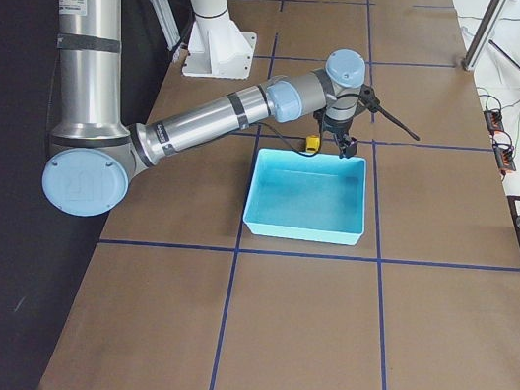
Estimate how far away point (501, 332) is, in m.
0.904
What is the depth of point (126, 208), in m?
1.094
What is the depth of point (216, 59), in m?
1.393
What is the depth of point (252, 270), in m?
0.991
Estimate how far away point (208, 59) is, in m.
1.442
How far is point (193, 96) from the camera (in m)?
1.358
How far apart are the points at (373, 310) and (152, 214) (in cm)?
68.8
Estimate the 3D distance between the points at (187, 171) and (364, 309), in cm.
67.3
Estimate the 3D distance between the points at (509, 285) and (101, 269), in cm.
110.1
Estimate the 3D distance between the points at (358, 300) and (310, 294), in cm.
12.7
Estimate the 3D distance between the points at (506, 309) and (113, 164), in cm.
97.4
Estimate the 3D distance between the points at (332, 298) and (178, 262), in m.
0.431
